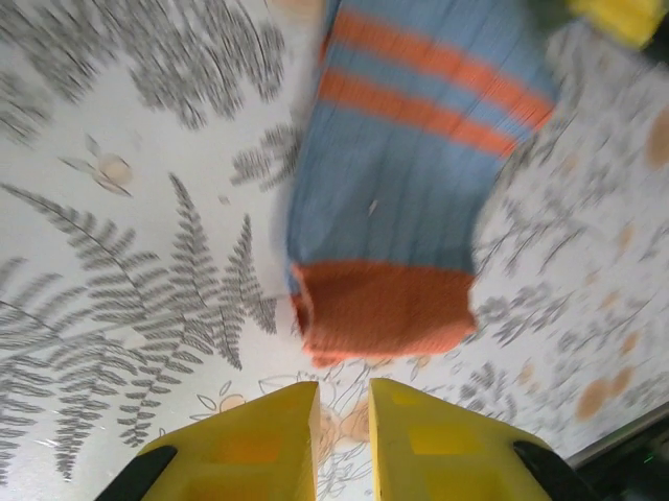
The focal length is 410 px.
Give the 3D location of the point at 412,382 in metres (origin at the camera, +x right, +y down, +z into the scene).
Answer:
(0.039, 0.069, 0.213)

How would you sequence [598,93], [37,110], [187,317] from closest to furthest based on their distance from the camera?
[37,110]
[187,317]
[598,93]

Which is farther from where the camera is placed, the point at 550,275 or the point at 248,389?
the point at 550,275

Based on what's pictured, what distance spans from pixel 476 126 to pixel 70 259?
6.14 inches

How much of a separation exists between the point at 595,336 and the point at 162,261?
30.0cm

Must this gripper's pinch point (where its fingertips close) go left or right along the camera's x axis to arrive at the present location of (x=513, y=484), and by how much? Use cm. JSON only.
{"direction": "right", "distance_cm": 2.2}

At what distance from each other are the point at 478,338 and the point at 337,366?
0.091 metres

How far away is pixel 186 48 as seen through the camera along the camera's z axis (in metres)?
0.121

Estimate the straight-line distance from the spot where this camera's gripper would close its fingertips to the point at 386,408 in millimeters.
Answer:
20

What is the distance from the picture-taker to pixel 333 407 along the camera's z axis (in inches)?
7.53

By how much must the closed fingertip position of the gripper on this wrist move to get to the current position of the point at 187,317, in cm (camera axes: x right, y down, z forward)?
(-5.6, -1.1, 5.1)

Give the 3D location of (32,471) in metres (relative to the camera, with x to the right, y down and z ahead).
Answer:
(-0.102, 0.073, 0.135)

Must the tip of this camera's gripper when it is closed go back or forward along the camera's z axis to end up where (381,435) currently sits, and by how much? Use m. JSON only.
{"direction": "back", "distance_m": 0.026}

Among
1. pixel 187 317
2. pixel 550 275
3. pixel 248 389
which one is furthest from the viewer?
pixel 550 275

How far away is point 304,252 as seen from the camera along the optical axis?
6.07 inches

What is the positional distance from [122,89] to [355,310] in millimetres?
104

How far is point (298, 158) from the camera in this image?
148 millimetres

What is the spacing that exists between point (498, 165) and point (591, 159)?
84 millimetres

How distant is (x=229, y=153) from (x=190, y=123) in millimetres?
15

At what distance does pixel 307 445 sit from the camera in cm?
6.8

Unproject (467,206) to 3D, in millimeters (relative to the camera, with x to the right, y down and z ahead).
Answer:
(59, -20, 184)

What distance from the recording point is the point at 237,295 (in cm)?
15.2

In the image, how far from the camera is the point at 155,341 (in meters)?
0.142

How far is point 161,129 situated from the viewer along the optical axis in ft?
0.407

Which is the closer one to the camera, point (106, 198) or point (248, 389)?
point (106, 198)

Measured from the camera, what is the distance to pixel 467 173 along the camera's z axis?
0.586 feet

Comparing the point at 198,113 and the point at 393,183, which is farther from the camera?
the point at 393,183
